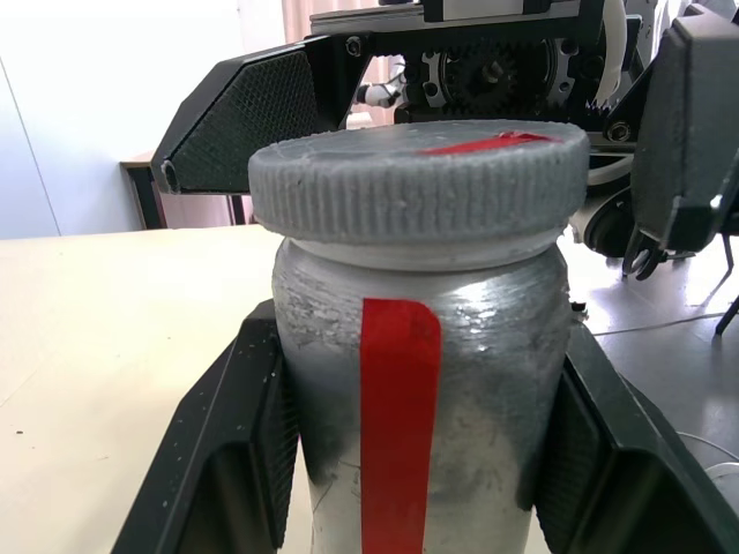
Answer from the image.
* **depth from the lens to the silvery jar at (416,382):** 6 centimetres
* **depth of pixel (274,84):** 9 centimetres
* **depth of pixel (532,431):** 7 centimetres
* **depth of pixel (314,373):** 7 centimetres
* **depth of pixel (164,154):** 8 centimetres
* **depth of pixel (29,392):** 35 centimetres
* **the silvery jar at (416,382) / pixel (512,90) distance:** 10 centimetres
